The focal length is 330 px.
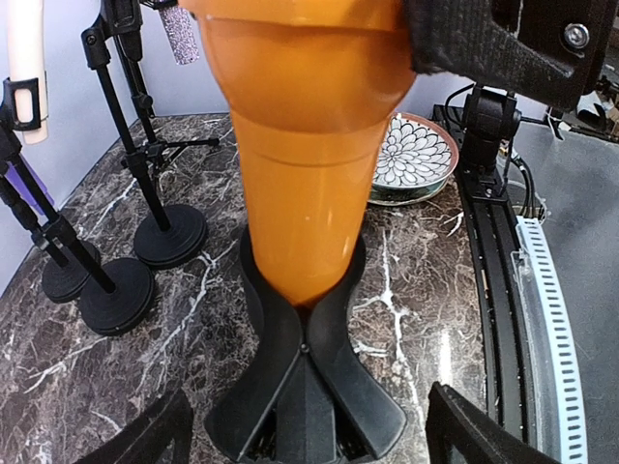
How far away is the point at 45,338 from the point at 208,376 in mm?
253

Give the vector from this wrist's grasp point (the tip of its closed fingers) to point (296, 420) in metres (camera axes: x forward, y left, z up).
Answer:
(-0.009, 0.004, 0.001)

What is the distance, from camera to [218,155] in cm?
57.7

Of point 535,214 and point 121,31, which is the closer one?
point 121,31

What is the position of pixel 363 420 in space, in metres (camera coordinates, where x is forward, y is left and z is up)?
(0.079, -0.017, -0.051)

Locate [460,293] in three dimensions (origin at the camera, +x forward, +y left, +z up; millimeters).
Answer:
(355, -187, -70)

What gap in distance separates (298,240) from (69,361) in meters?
0.411

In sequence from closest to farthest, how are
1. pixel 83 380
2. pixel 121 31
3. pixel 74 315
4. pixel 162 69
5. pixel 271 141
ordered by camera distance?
pixel 271 141 < pixel 121 31 < pixel 83 380 < pixel 74 315 < pixel 162 69

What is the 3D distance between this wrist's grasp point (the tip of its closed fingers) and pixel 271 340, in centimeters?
2.5

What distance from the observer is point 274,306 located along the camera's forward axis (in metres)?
0.100

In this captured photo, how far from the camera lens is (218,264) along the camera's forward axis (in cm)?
41.2

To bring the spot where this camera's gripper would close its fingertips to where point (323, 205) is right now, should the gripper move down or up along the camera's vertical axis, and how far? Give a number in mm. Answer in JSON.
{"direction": "up", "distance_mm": 60}

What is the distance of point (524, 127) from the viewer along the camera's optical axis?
589mm

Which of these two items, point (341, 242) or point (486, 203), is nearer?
point (341, 242)

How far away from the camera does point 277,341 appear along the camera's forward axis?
0.312 ft

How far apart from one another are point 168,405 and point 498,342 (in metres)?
0.349

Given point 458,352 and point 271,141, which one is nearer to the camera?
point 271,141

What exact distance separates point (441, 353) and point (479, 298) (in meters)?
0.088

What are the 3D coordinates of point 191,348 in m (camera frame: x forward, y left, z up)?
(0.336, 0.120, -0.126)

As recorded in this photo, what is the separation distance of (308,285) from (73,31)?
0.755 metres

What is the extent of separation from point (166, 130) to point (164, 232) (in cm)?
34.3

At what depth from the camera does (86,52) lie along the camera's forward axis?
0.795 feet

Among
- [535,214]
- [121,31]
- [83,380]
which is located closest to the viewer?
[121,31]

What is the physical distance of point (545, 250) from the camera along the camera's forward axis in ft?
1.235

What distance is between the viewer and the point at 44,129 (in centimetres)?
21.8

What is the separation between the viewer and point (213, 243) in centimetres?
43.6

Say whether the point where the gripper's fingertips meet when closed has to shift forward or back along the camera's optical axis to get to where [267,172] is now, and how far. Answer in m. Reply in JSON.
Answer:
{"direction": "back", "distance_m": 0.028}
